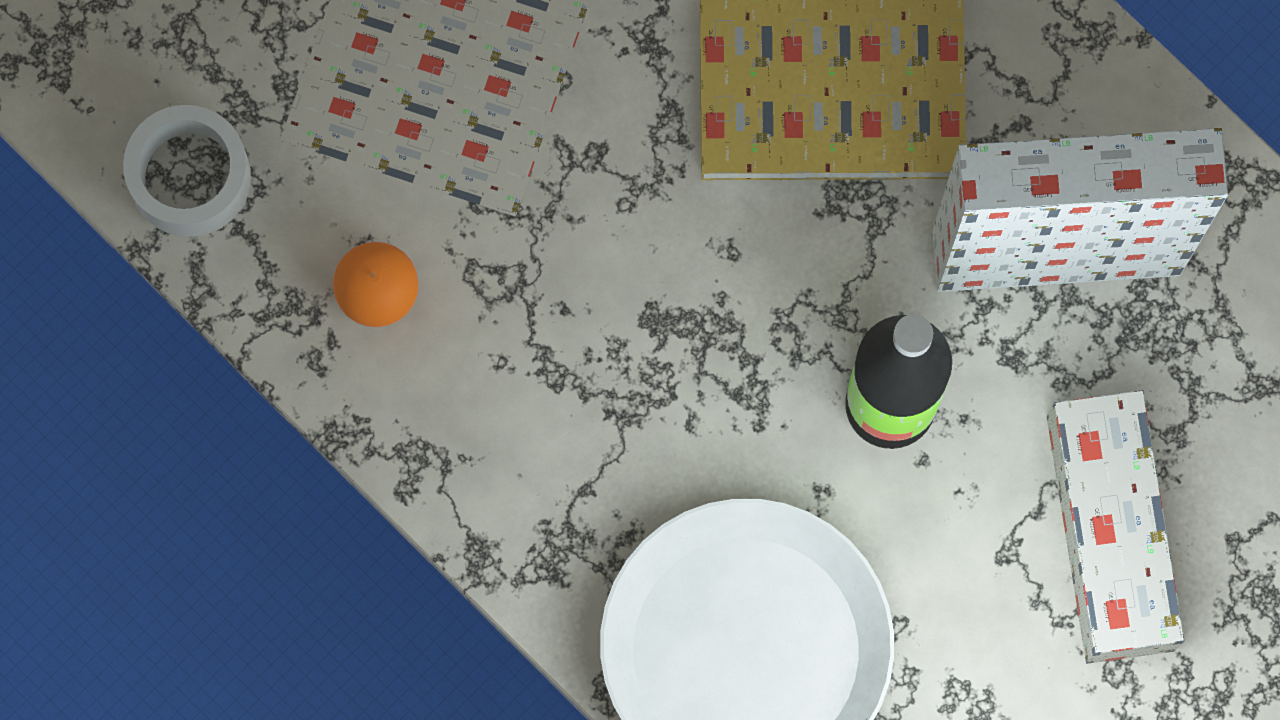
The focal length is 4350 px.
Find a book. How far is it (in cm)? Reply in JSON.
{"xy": [831, 89], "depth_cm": 365.3}
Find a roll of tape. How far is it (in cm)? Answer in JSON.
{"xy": [171, 128], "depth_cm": 364.1}
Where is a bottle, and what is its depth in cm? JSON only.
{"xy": [898, 381], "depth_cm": 340.7}
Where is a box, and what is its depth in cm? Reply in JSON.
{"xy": [1077, 209], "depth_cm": 336.8}
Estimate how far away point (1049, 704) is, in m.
3.58
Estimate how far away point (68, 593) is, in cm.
430.6
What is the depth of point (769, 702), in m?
3.58
